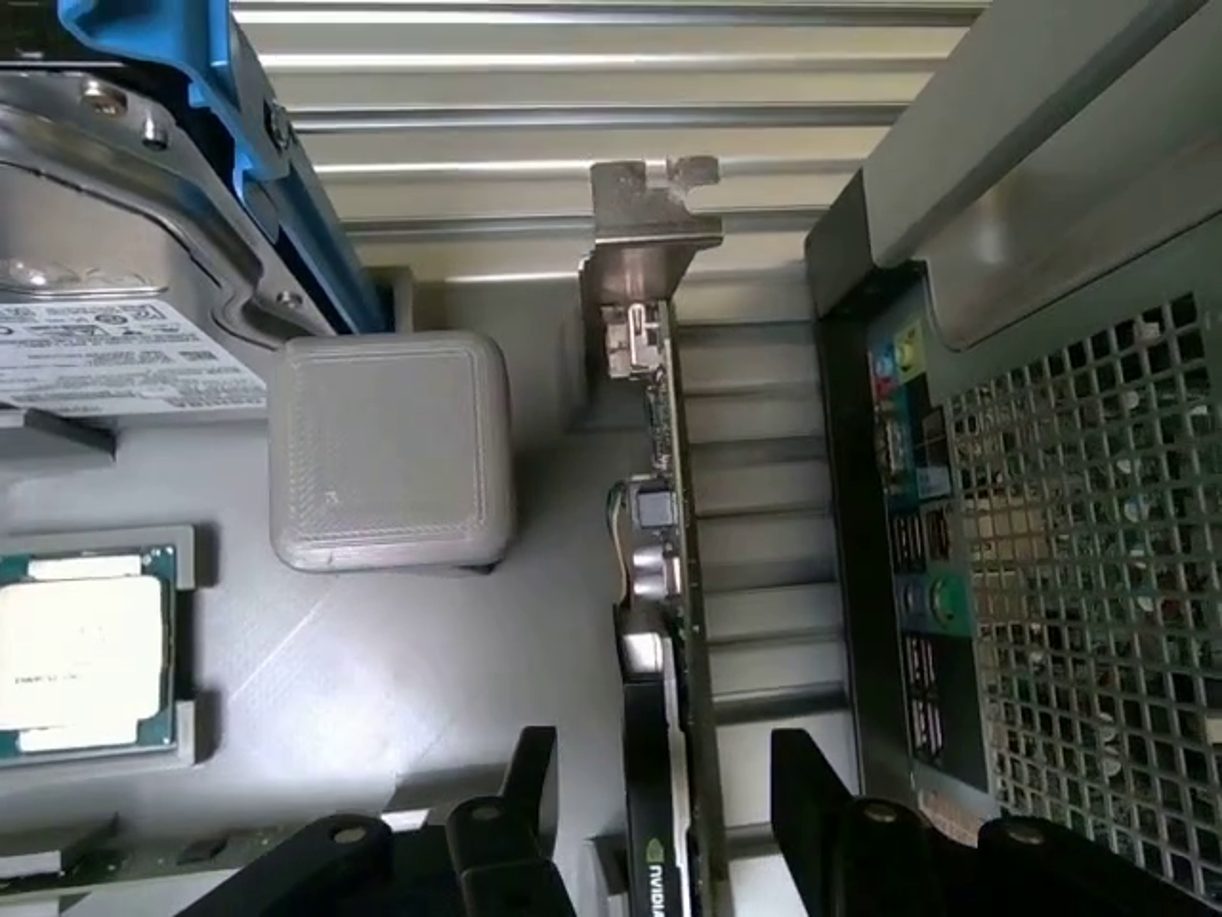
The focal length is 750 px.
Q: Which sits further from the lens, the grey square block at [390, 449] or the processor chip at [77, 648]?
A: Probably the processor chip.
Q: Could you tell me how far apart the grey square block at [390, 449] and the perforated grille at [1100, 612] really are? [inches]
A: It comes to 5.3 in.
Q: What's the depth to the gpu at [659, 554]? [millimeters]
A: 154 mm, roughly.
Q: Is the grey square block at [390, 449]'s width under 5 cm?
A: Yes
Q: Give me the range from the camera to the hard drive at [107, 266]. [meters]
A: Maybe 0.116 m.
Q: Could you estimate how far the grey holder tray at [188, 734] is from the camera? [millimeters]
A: 197 mm, roughly.
